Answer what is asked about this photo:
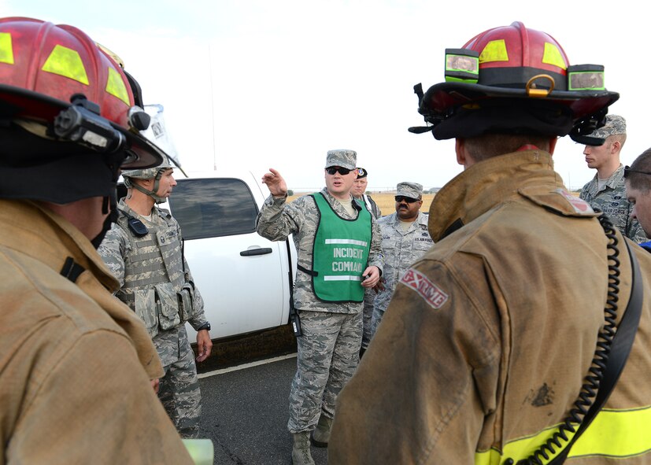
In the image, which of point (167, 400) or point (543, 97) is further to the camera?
point (167, 400)

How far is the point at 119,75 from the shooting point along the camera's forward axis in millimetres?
1262

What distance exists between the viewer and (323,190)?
3.80m

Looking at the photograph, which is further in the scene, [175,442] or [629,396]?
[629,396]

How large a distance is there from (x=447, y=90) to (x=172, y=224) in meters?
2.35

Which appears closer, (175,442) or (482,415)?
(175,442)

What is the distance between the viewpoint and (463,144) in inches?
55.5

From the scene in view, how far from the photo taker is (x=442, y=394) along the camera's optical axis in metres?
0.99

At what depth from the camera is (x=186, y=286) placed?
9.96 feet

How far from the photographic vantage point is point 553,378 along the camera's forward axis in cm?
103

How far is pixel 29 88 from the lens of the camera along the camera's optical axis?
1.00m

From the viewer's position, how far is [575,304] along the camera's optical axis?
3.33 feet

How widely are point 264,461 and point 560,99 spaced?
2991 mm

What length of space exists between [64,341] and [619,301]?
123 centimetres

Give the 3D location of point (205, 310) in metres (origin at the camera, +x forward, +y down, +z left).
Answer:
(4.21, 0.73, 1.13)

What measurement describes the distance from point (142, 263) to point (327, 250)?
1323mm

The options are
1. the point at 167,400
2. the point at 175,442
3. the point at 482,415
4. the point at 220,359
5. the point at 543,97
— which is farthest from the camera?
the point at 220,359

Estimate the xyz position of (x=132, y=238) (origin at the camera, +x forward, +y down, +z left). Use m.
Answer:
(2.81, 0.04, 1.22)

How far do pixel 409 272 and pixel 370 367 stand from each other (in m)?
0.27

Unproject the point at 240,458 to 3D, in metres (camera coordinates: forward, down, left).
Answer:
(3.21, 1.62, 0.61)

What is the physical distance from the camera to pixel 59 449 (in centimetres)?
69

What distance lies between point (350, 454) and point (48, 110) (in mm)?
1089

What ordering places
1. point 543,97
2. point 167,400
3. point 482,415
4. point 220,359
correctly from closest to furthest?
1. point 482,415
2. point 543,97
3. point 167,400
4. point 220,359
